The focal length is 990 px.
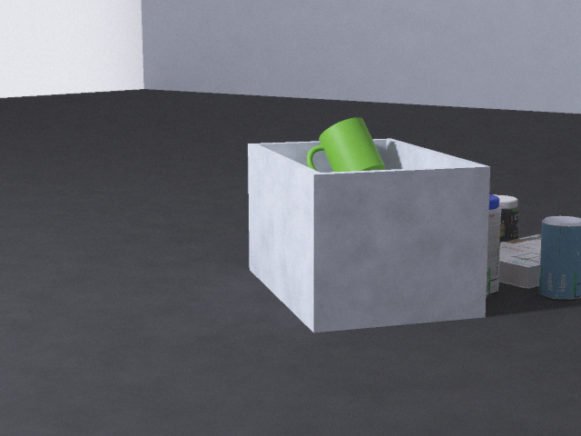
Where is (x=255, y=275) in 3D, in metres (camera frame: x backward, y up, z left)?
(-1.686, -0.098, 0.059)

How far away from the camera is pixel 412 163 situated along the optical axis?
1632mm

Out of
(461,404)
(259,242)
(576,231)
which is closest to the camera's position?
(461,404)

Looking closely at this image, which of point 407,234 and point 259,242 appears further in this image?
point 259,242

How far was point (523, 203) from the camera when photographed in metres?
2.361

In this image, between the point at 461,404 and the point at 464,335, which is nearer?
the point at 461,404

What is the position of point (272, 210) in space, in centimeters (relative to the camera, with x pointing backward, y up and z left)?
(-154.9, 1.2, 2.8)

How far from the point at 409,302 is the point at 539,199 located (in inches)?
44.25

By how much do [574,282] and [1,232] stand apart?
1.169 m

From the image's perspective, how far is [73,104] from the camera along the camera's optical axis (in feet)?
18.057

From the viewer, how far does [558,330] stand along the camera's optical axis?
1.376 m

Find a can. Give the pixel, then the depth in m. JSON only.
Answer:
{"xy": [560, 259], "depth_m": 1.507}

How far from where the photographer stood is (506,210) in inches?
71.14

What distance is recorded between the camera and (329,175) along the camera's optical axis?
4.377 ft

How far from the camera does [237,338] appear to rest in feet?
4.416

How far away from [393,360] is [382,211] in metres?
0.218

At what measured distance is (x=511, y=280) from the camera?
5.315ft

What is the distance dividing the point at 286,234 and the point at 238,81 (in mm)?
4925
